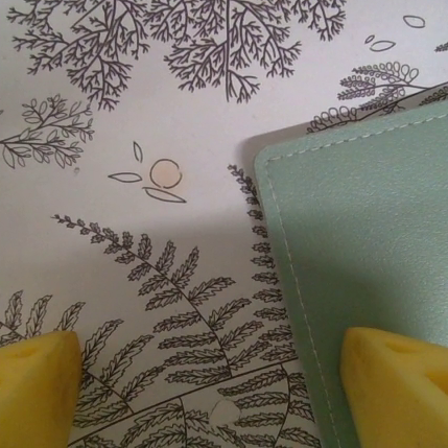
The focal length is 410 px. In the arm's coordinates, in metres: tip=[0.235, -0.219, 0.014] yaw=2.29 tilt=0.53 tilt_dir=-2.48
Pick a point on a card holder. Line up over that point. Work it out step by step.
Card holder: at (390, 239)
Spot straight below the gripper: (212, 344)
Gap right in the picture ≈ 0.041 m
Gap up in the picture ≈ 0.024 m
Picture right, in the arm's axes = (cos(yaw), sin(yaw)) = (cos(2.29), sin(2.29)) = (-0.659, 0.752)
Picture up, in the arm's axes = (-sin(yaw), cos(yaw)) = (-0.752, -0.659)
Move = gap right * picture right + gap up * picture up = 0.041 * (-0.659, 0.752) + 0.024 * (-0.752, -0.659) = (-0.045, 0.015) m
Goal = tip + move = (0.235, -0.219) + (-0.045, 0.015) = (0.190, -0.204) m
Distance to move = sqrt((-0.045)^2 + 0.015^2) = 0.047 m
Lined up to begin with (within 0.02 m)? 0.047 >= 0.02, so no
